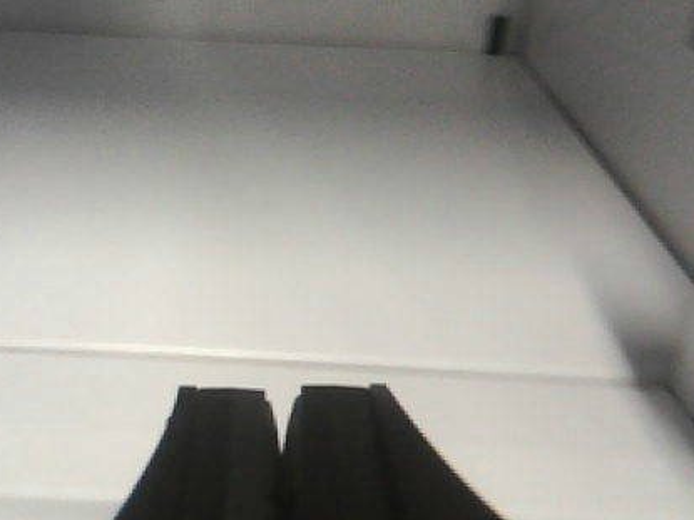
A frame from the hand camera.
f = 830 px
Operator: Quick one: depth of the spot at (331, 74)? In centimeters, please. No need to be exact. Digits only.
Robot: 49
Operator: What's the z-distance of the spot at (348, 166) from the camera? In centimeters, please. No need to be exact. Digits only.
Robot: 38
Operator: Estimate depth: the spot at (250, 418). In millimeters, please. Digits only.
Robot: 111
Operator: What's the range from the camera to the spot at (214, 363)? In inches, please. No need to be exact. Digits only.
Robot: 10
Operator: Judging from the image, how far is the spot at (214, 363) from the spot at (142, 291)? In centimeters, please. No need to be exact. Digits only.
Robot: 5
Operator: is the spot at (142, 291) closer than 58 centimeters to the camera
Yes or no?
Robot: yes
